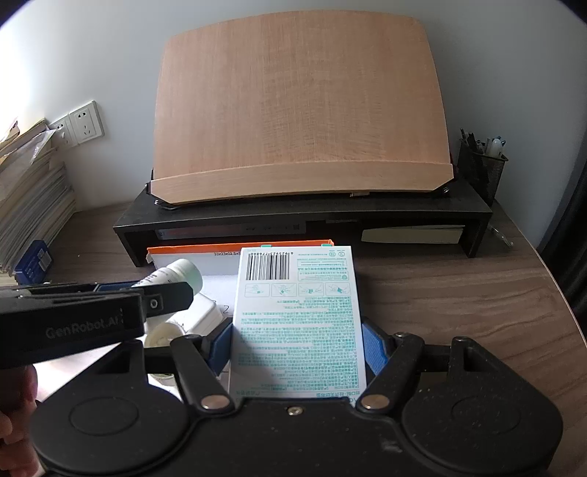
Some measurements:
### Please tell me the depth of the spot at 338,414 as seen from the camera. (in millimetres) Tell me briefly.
The distance from the camera to the spot at 338,414 is 54 millimetres.

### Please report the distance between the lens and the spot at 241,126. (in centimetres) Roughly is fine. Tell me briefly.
The z-distance from the camera to the spot at 241,126 is 31 centimetres.

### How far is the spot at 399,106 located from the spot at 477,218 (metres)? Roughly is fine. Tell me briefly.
Measured point to point, the spot at 399,106 and the spot at 477,218 are 0.17 metres apart.

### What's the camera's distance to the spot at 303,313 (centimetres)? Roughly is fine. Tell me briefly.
The distance between the lens and the spot at 303,313 is 13 centimetres.

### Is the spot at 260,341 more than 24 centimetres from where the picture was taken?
No

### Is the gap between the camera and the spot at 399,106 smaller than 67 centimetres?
Yes

